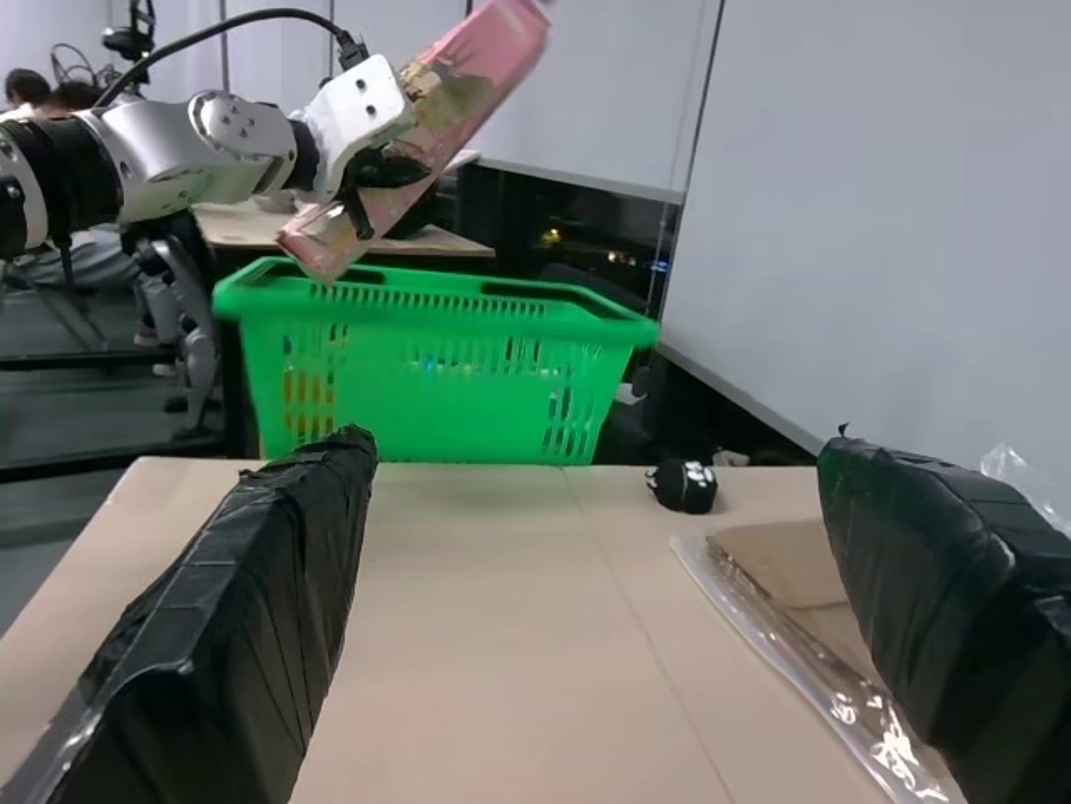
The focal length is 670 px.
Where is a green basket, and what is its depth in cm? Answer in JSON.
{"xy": [462, 369], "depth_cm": 60.0}
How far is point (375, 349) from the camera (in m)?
0.57
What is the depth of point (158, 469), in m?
0.56
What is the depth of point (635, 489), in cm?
62.6
